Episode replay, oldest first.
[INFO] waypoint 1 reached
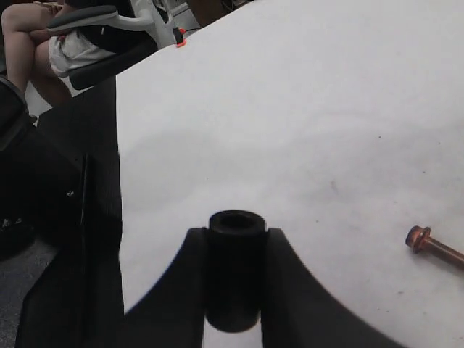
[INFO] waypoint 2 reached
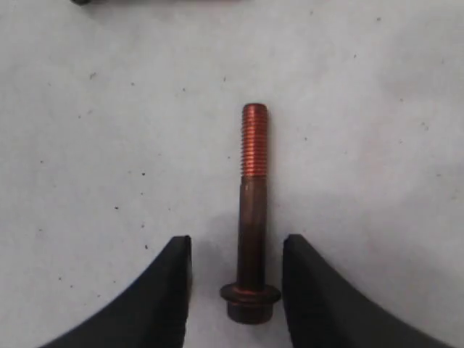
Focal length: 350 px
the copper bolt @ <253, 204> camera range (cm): 11.4
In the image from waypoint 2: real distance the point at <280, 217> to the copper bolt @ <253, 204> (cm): 1.3
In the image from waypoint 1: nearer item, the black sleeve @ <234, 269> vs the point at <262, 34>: black sleeve @ <234, 269>
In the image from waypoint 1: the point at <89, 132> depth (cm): 53.5
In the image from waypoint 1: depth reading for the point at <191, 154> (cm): 40.6
